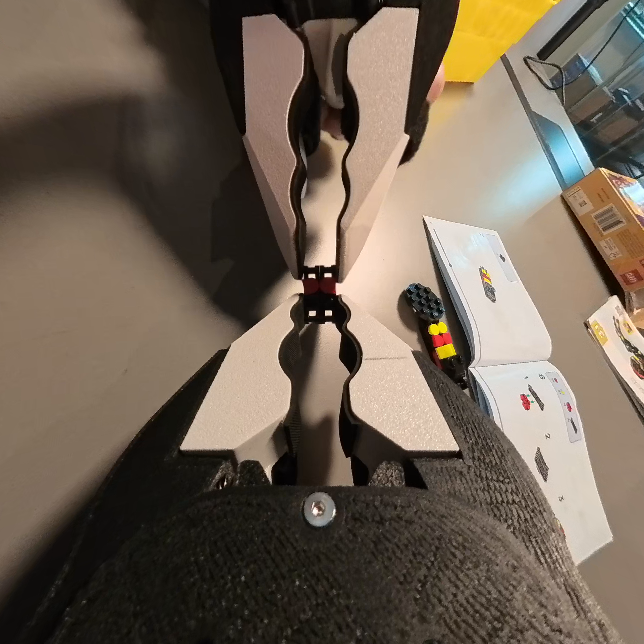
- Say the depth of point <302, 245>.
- It's roughly 0.128 meters from the lens.
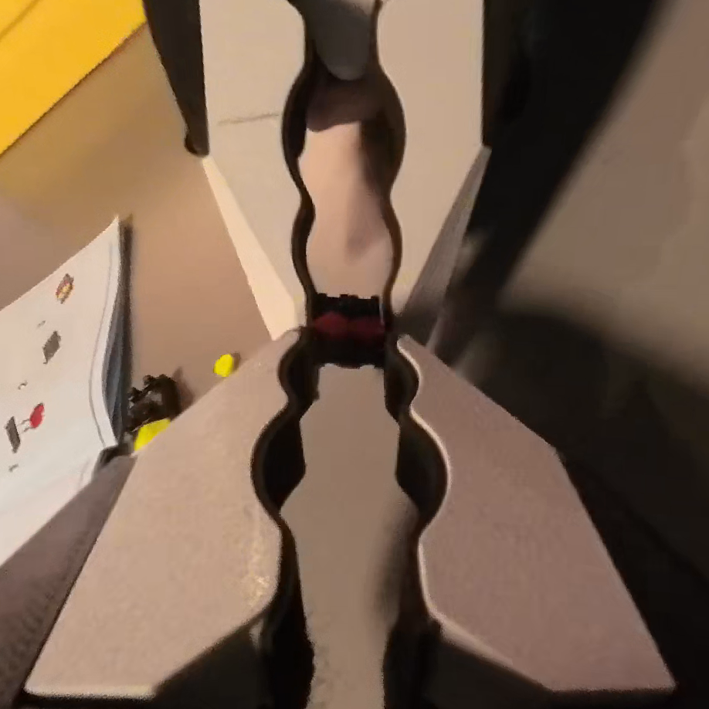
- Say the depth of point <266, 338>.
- It's roughly 0.222 meters from the lens.
